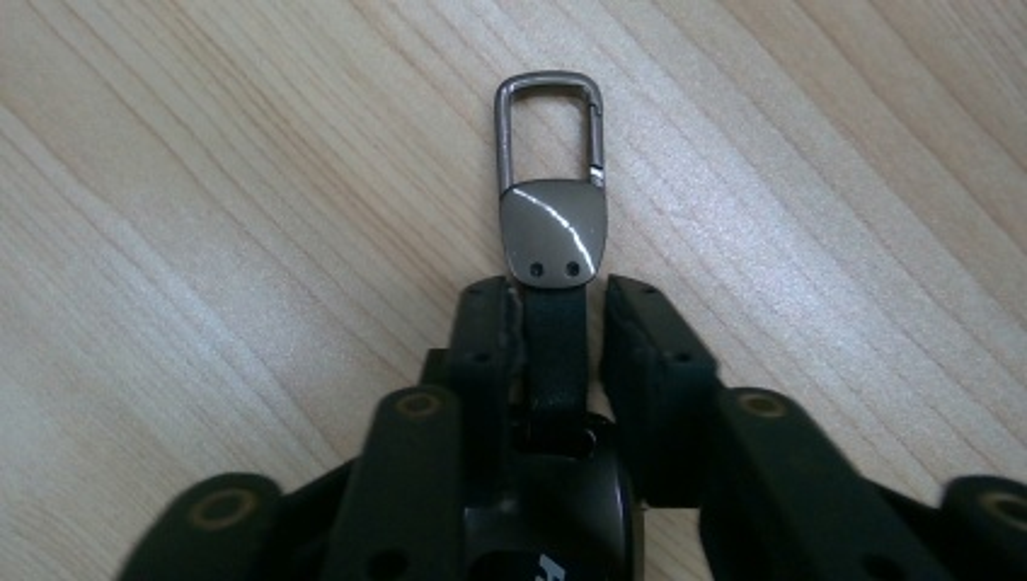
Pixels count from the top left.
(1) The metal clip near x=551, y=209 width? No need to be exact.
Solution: Approximately 0.02 metres.
